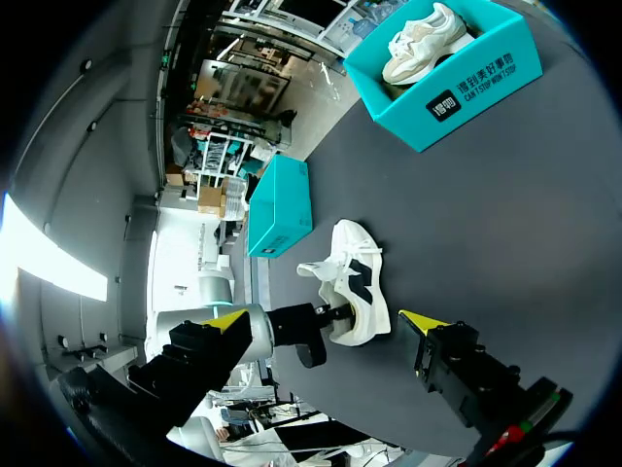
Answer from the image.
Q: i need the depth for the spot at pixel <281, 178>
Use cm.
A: 68.6 cm.
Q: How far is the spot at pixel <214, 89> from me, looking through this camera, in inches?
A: 133.6 in.
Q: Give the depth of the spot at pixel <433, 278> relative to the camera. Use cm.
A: 32.4 cm.
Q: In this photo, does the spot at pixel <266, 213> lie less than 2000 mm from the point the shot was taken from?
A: Yes.
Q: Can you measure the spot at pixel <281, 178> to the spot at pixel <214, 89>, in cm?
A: 504.9 cm.
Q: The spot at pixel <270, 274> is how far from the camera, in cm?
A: 101.0 cm.
